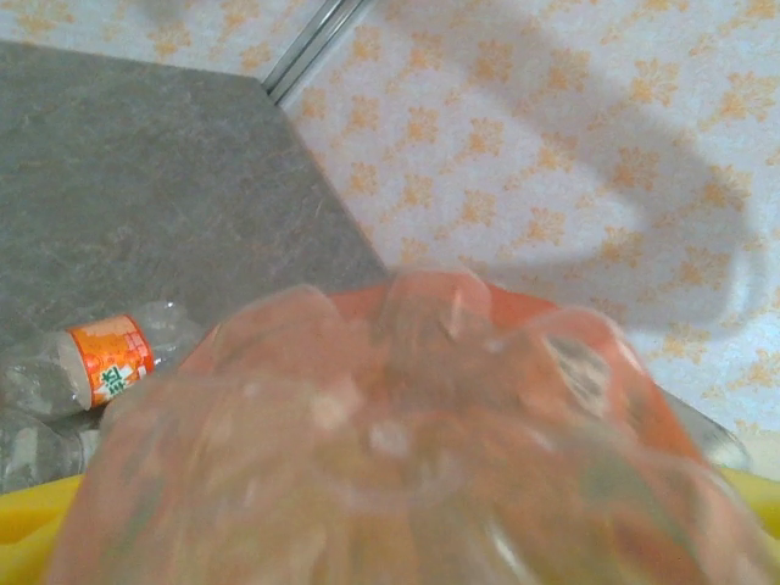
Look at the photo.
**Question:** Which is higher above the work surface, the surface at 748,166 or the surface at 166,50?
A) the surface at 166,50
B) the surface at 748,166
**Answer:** B

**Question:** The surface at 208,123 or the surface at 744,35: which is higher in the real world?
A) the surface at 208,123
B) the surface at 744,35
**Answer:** B

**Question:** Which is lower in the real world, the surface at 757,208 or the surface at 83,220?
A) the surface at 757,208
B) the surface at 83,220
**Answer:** B

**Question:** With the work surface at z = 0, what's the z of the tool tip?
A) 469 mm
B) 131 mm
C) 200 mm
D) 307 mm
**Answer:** D

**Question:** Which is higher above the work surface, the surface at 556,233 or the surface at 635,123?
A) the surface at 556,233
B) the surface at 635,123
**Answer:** B

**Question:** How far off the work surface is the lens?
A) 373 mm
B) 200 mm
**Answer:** A

